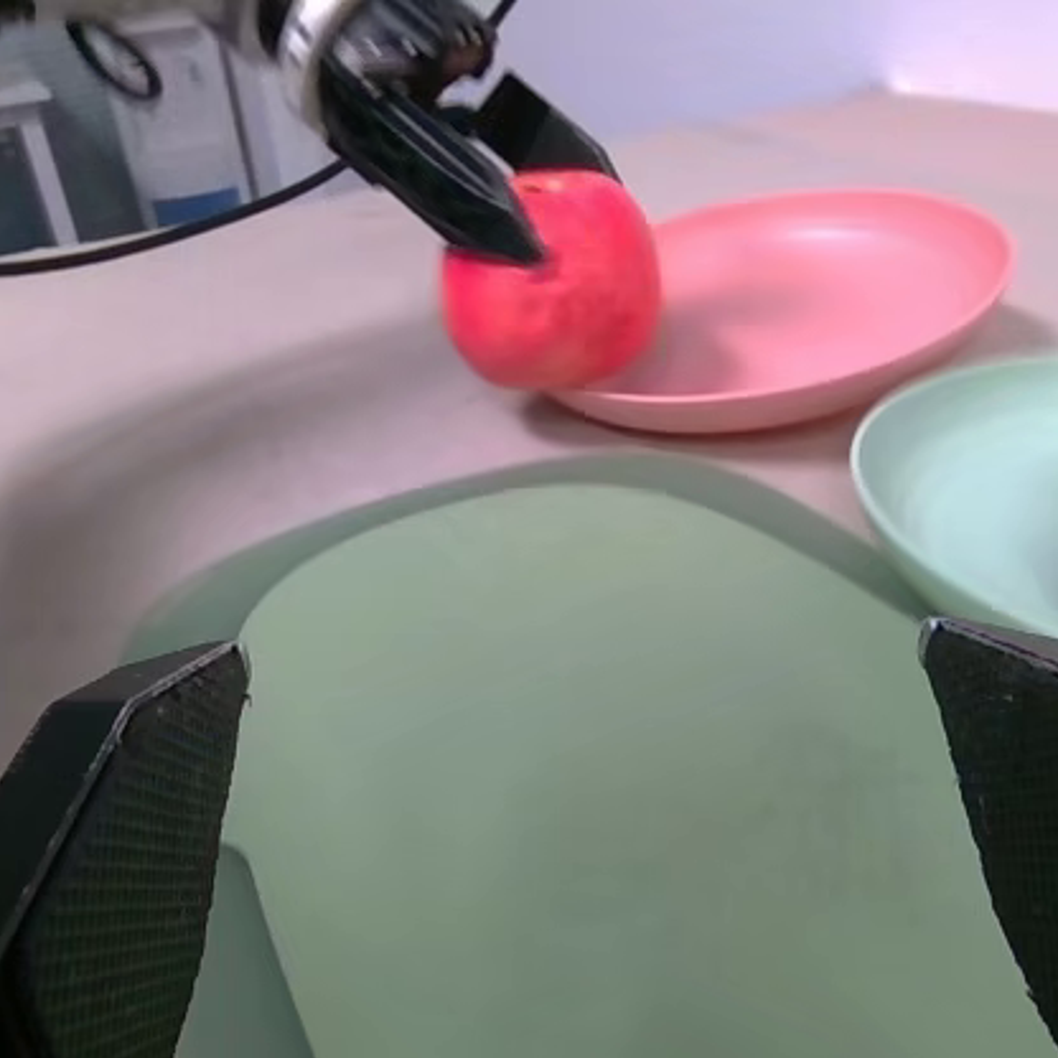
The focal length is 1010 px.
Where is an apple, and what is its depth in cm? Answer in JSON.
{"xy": [558, 324], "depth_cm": 32.5}
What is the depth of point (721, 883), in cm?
19.8
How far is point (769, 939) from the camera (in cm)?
18.6
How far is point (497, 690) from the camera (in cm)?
25.2
